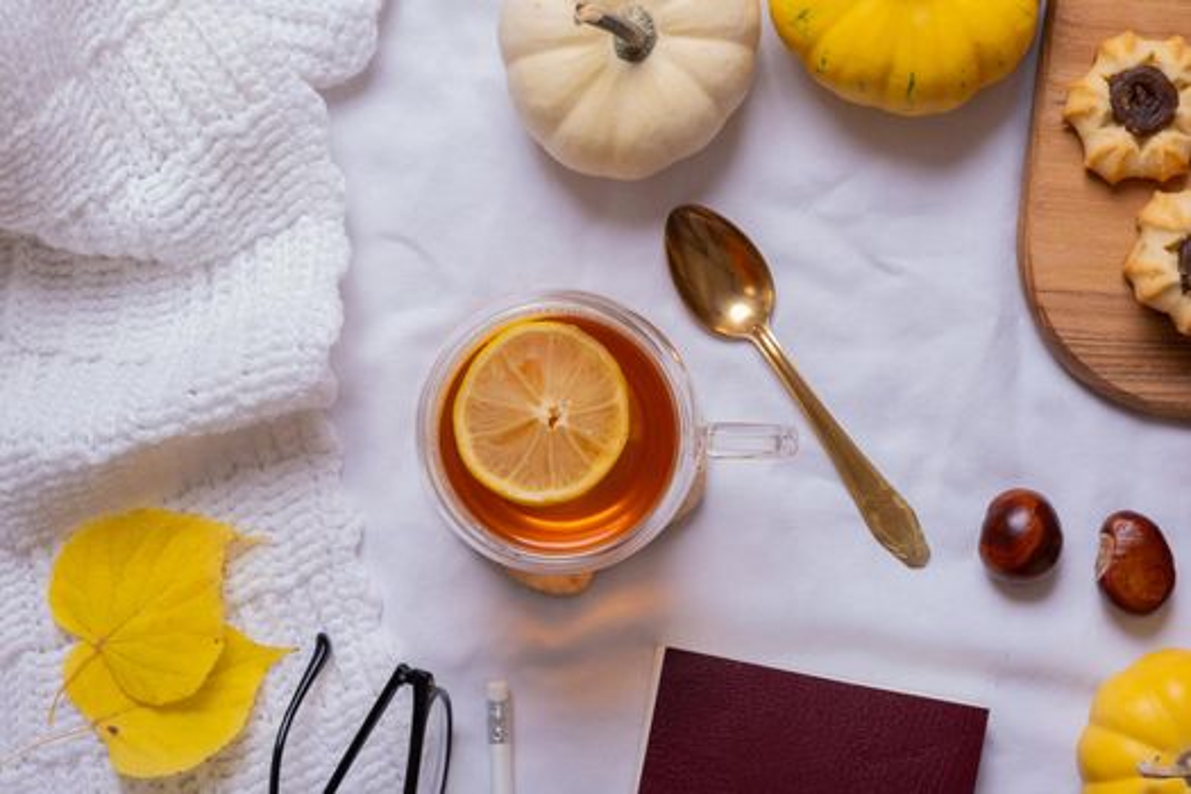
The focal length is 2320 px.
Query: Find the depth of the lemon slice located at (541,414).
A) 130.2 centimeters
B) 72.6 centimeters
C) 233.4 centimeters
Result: B
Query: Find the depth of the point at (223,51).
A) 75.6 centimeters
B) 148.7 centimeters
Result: A
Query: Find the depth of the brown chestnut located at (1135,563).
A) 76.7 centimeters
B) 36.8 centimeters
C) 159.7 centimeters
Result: A
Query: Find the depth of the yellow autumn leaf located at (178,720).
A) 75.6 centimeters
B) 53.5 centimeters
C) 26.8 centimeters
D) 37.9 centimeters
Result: A
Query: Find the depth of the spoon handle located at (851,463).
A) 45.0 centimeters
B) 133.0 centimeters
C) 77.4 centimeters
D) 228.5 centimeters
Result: C
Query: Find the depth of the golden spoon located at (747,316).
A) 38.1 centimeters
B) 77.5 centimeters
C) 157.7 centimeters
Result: B
